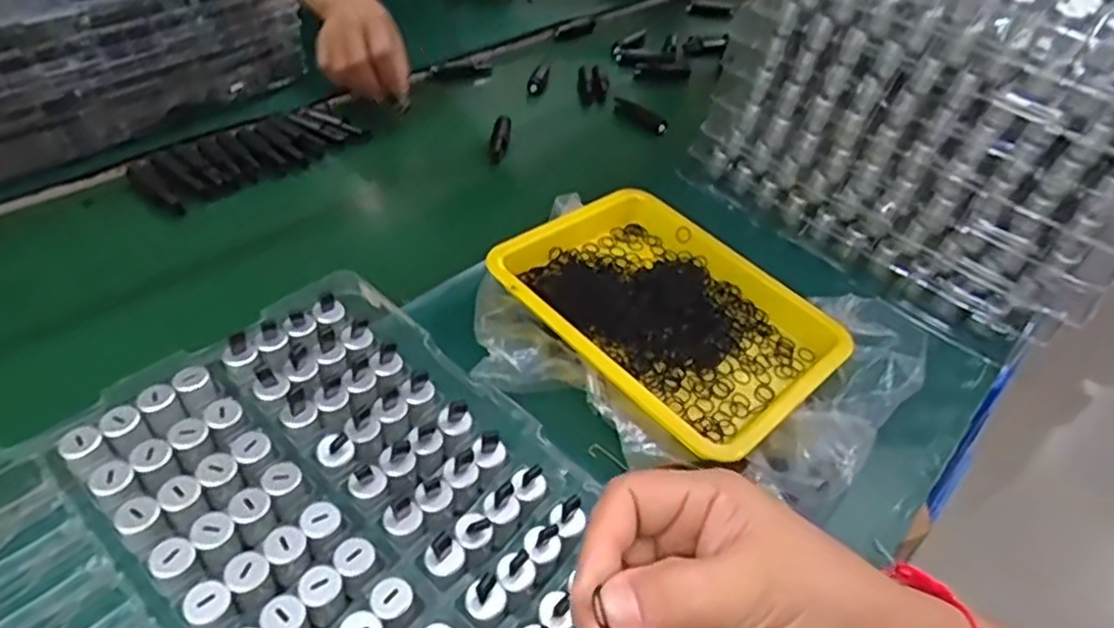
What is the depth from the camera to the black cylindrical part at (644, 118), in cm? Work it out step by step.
Edges: (613, 101), (666, 129)
Real size across the view ≈ 6.7 cm
Size in pixels = √((666 − 613)² + (129 − 101)²) = 60 px
Focal length ≈ 700 px
Depth = focal length × real size ÷ size in pixels = 700 × 6.7 ÷ 60 = 78.2 cm
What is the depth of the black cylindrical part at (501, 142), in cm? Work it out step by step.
Edges: (506, 116), (493, 164)
Real size across the view ≈ 5.1 cm
Size in pixels = √((506 − 493)² + (164 − 116)²) = 50 px
Depth = focal length × real size ÷ size in pixels = 700 × 5.1 ÷ 50 = 71.4 cm
